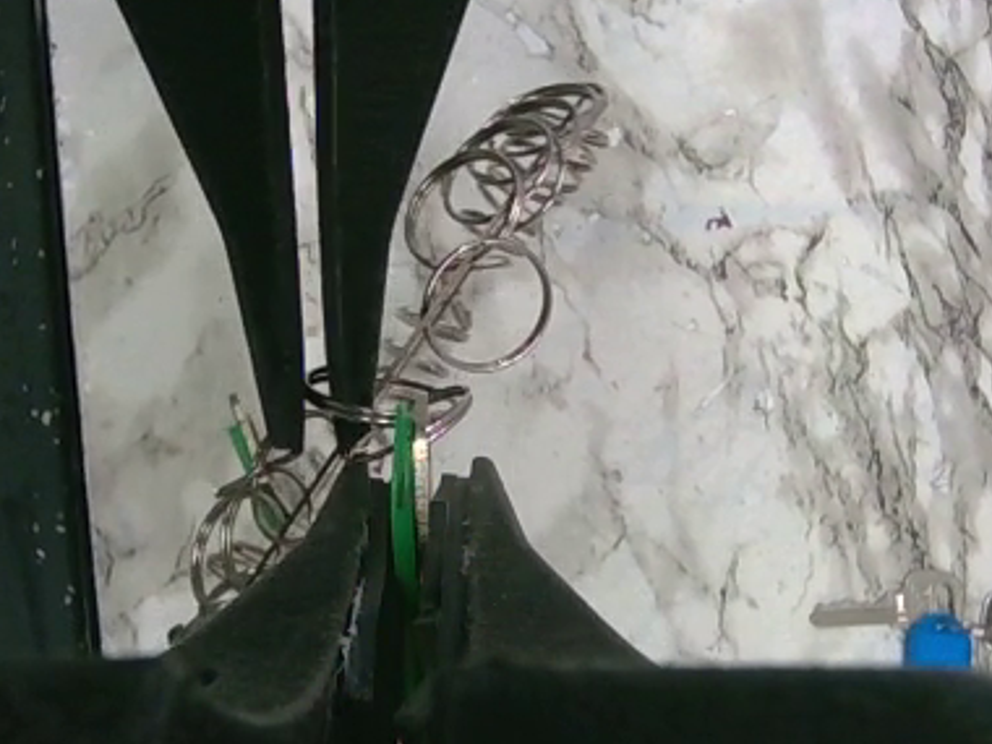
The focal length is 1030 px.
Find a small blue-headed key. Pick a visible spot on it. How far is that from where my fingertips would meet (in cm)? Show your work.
Where the fingertips would meet: pixel (440, 478), depth: about 14.9 cm
Small blue-headed key: pixel (938, 638), depth: about 33.2 cm
Ahead = object depth - fingertip depth = 33.2 - 14.9 = 18.3 cm
Right of the fingertips: about 15.5 cm
Down from the fingertips: about 7.6 cm
Total distance = sqrt(ahead^2 + right^2 + down^2) = sqrt(18.3^2 + 15.5^2 + 7.6^2) = 25.2 cm
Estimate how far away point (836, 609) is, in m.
0.332
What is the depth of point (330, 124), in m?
0.117
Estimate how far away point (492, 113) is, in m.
0.336
